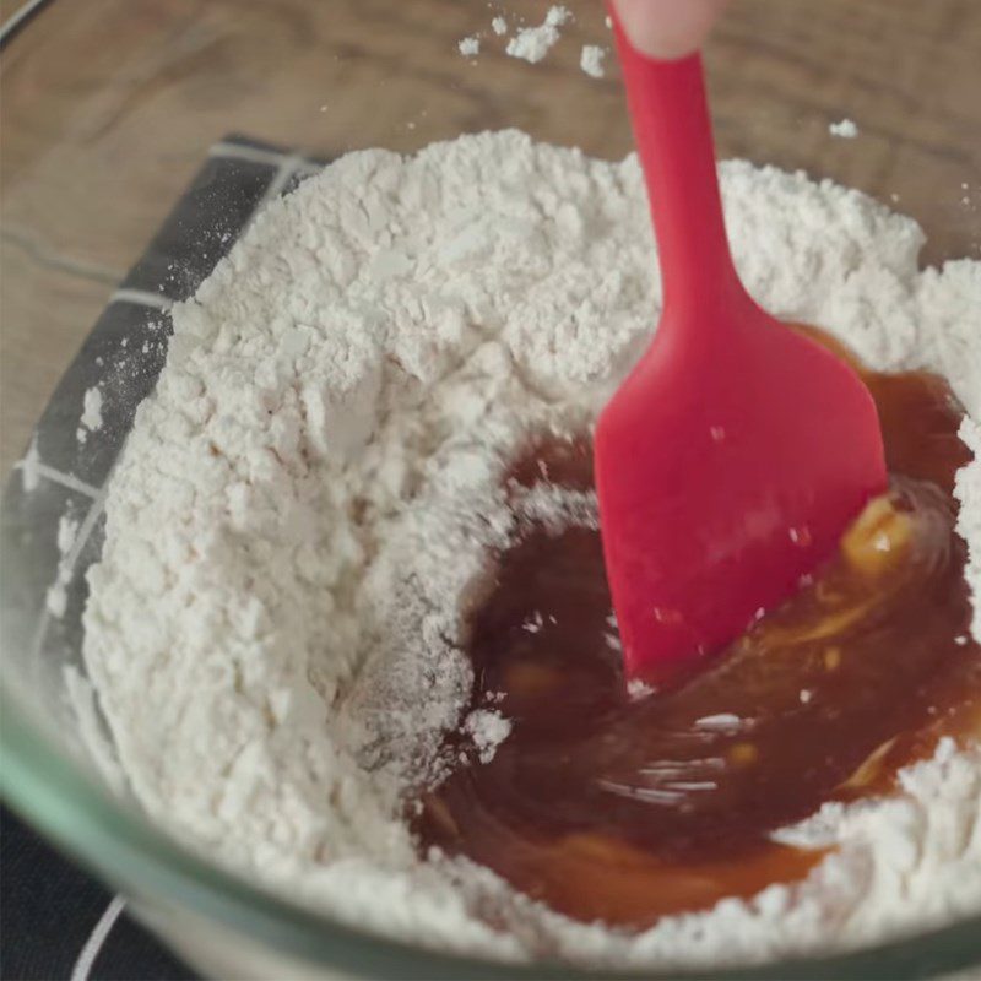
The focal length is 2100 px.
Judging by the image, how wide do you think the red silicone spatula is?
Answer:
roughly 5.3 centimetres
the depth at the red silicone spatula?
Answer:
That's 40.3 centimetres.
